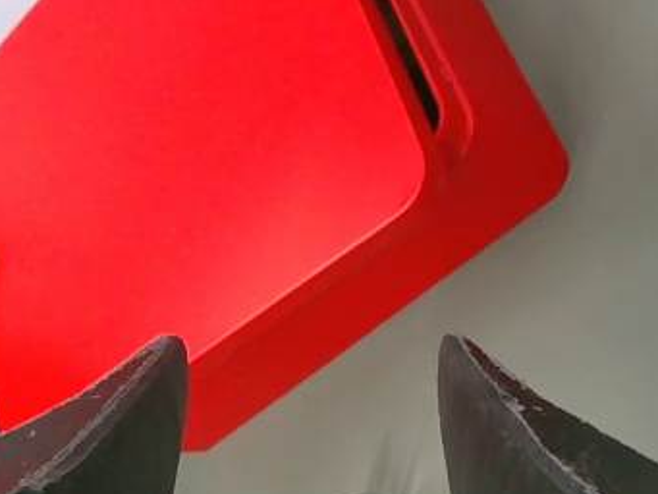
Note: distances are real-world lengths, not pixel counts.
how far point (x=417, y=423) from point (x=236, y=313)
Tell me briefly. -> 8.3 cm or so.
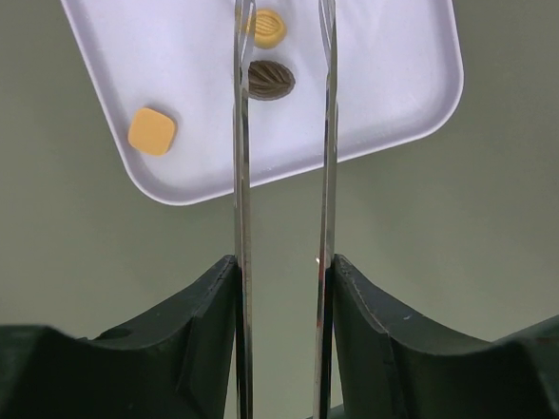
how far point (x=330, y=183) from point (x=154, y=196)
Tell me briefly. -> 11.8 cm or so.
